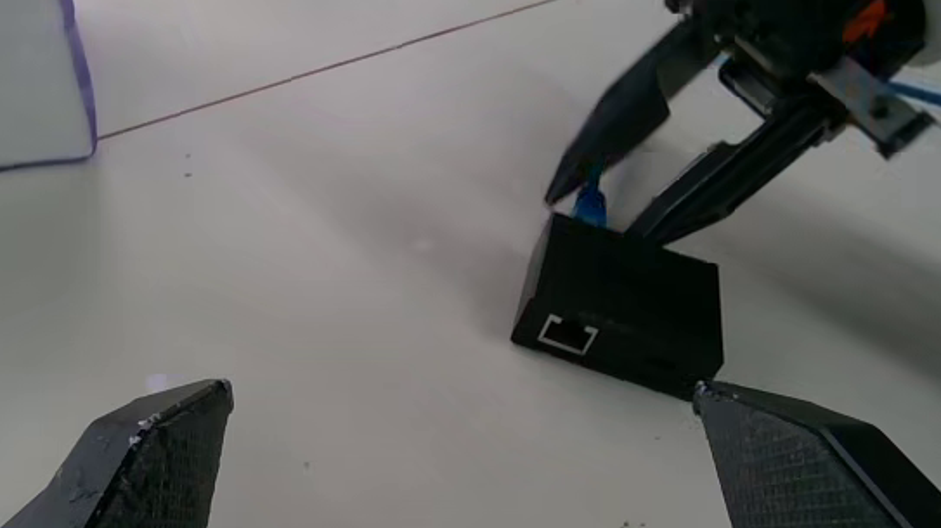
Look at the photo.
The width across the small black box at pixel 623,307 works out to 0.06 meters.
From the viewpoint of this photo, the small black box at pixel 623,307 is 0.20 meters away.
